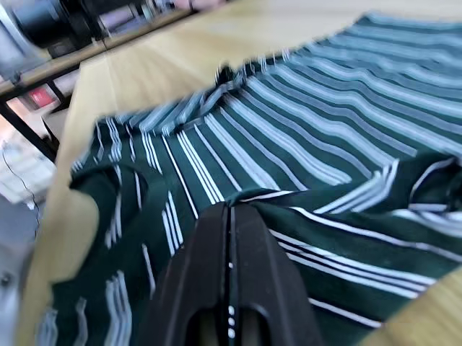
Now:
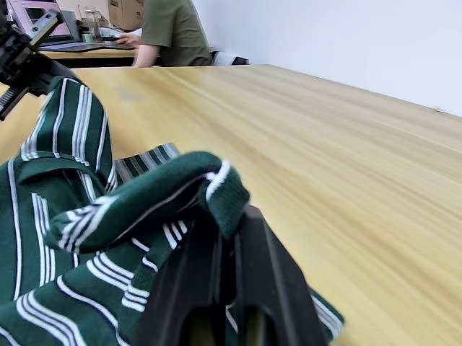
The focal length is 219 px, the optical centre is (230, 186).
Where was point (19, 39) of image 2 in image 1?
moved
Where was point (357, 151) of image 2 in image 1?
out of view
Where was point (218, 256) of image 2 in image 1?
on the gripper
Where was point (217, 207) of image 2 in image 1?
moved
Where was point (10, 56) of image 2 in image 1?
out of view
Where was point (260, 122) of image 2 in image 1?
out of view
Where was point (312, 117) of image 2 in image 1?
out of view
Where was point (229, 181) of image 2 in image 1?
moved
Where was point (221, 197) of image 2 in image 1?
moved
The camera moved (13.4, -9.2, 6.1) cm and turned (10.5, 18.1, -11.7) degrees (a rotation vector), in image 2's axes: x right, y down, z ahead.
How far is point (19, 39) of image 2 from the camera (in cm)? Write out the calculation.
Same point in image 1: it moved, so can't triangulate
Depth ≈ 21.1 cm
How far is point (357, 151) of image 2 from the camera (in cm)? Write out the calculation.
Same point in image 1: out of view, so can't triangulate
Depth ≈ 36.5 cm
